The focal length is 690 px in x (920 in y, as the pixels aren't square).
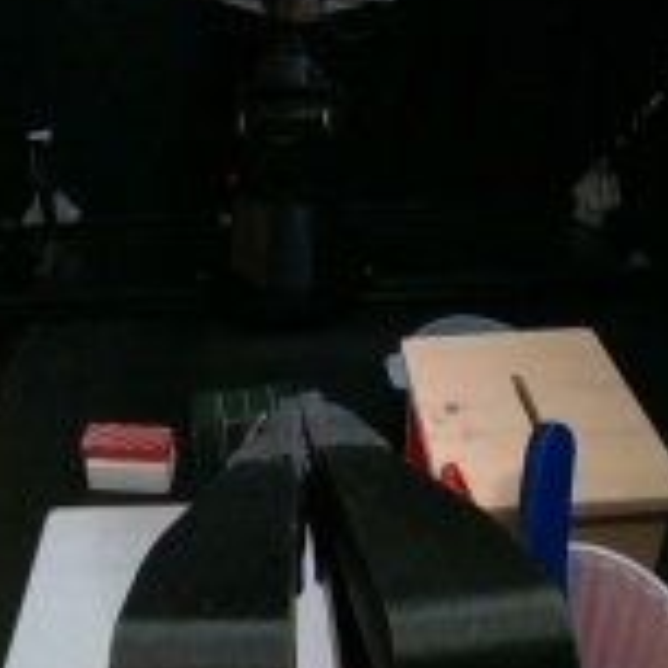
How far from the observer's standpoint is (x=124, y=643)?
70mm

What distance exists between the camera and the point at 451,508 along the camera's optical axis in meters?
0.095

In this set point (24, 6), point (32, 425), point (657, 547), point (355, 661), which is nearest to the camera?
point (355, 661)

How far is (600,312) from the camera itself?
0.798m

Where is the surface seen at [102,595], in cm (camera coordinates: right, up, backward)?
(-17.2, -14.6, -49.0)

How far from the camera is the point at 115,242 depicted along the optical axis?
0.893 metres

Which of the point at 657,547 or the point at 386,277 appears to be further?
the point at 386,277

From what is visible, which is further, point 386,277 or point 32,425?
point 386,277

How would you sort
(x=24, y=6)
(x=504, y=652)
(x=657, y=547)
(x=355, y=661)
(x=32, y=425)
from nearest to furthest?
(x=504, y=652) < (x=355, y=661) < (x=657, y=547) < (x=32, y=425) < (x=24, y=6)

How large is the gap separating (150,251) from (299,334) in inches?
9.97

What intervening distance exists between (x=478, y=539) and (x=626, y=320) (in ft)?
2.485

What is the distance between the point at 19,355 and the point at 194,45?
1.211 ft

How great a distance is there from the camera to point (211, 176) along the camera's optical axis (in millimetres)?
928

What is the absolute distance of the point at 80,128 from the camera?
2.901 feet

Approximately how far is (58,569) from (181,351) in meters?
0.254

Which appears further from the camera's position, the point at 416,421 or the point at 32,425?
the point at 32,425

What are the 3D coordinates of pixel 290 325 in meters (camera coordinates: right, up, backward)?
(-0.050, 0.007, -0.754)

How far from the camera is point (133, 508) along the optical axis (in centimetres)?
55.5

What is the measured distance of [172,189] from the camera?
928mm

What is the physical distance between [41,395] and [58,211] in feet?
1.057

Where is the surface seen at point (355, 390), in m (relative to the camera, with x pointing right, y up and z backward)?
(0.020, -0.042, -0.677)

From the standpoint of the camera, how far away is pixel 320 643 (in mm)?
470
